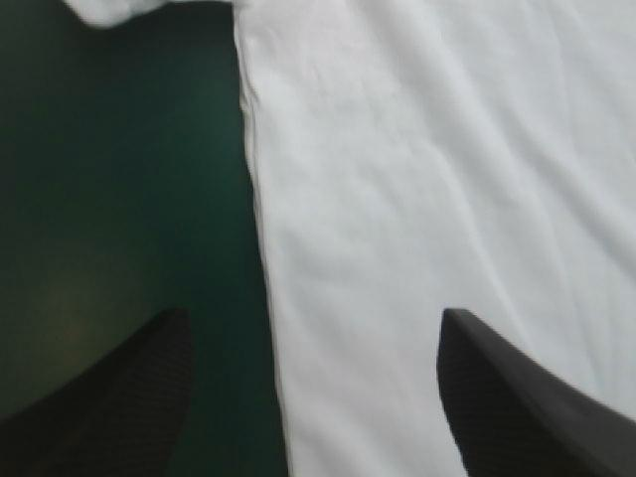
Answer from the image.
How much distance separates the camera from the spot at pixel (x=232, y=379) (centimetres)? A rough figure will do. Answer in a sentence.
Seen from the camera, the spot at pixel (x=232, y=379) lies at a depth of 21 centimetres.
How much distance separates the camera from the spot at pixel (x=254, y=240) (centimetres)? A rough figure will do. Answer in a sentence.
Seen from the camera, the spot at pixel (x=254, y=240) lies at a depth of 21 centimetres.
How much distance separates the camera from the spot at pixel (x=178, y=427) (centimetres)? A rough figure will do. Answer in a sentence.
Seen from the camera, the spot at pixel (x=178, y=427) lies at a depth of 11 centimetres.
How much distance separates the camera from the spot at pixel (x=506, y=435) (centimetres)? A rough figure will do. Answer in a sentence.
Seen from the camera, the spot at pixel (x=506, y=435) lies at a depth of 8 centimetres.
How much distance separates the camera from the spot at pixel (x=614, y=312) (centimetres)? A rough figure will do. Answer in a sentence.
Seen from the camera, the spot at pixel (x=614, y=312) lies at a depth of 23 centimetres.
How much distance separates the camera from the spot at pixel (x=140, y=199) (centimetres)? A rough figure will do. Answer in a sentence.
Seen from the camera, the spot at pixel (x=140, y=199) lies at a depth of 20 centimetres.
